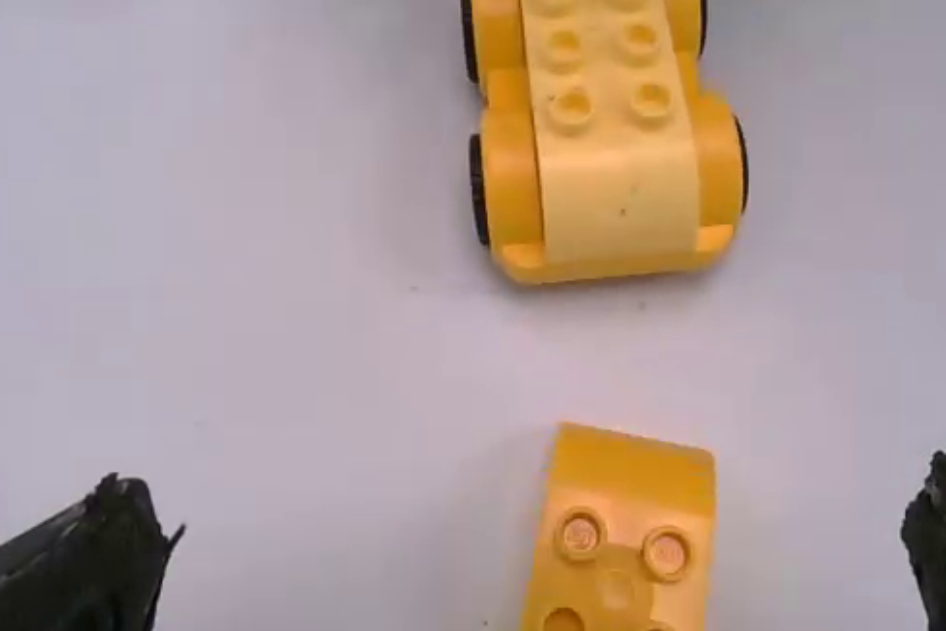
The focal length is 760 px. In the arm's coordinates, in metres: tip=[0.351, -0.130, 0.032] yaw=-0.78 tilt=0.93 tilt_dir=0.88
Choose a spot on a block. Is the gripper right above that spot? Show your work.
Block: at (616, 581)
Spot straight below the gripper: (554, 555)
Gap right in the image ≈ 0.011 m
Gap up in the image ≈ -0.004 m
Image right, in the arm's axes = (cos(yaw), sin(yaw)) = (cos(-0.78), sin(-0.78)) = (0.711, -0.703)
Image up, in the arm's axes = (-sin(yaw), cos(yaw)) = (0.703, 0.711)
Move = gap right × image right + gap up × image up = 0.011 × (0.711, -0.703) + (-0.004) × (0.703, 0.711) = (0.005, -0.011) m
New position = tip + move = (0.351, -0.130) + (0.005, -0.011) = (0.356, -0.141) m
Distance to move = √(0.005² + (-0.011)²) = 0.012 m
Lined up (within 0.02 m)? 0.012 < 0.02, so yes
